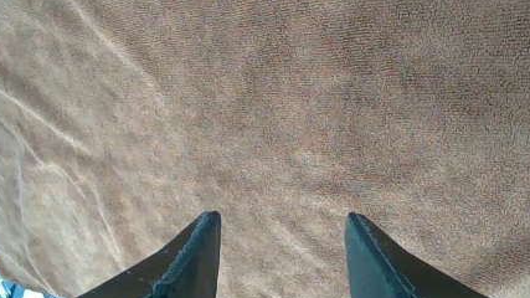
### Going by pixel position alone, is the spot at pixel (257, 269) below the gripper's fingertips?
Yes.

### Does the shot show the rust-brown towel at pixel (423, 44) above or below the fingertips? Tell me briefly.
In the shot, the rust-brown towel at pixel (423, 44) is above the fingertips.

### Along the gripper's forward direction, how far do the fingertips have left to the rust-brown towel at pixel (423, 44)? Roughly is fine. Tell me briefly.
6cm from the fingertips.

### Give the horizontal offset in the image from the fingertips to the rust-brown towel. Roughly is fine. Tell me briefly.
Just about 5cm right.

